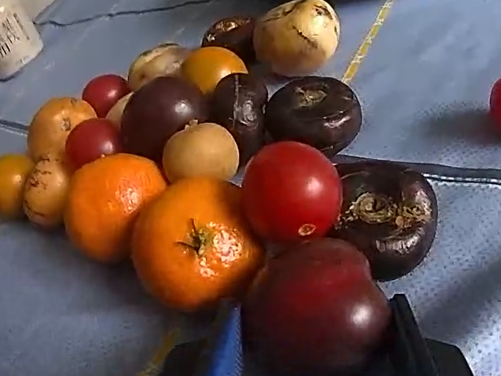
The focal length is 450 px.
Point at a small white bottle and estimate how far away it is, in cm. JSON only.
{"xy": [9, 41], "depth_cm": 36.2}
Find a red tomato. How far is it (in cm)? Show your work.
Pixel: (292, 192)
Opposite edges: (242, 192), (341, 192)
Size in pixels = 341 − 242 = 99 px
Physical size ≈ 2.9 cm
Distance = focal length × physical size ÷ size in pixels = 450 × 2.9 ÷ 99 = 13.2 cm
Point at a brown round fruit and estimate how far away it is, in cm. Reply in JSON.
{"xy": [167, 103], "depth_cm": 17.2}
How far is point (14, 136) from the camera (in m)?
0.290
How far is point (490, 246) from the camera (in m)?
0.144
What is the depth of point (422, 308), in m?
0.134
